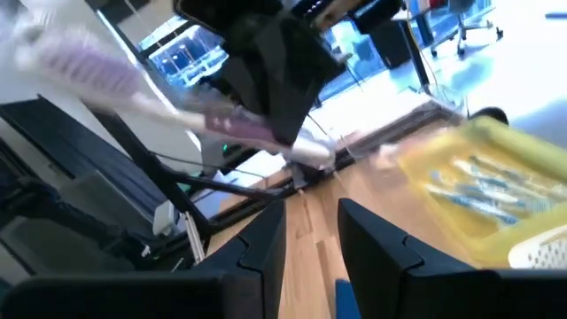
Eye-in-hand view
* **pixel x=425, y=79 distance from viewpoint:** 2.68 meters
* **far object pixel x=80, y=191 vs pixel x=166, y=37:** pixel x=166, y=37
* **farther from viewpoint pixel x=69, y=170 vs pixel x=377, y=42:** pixel x=377, y=42
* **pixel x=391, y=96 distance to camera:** 3.07 meters
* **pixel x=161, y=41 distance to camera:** 3.40 meters
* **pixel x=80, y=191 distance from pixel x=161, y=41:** 2.56 meters
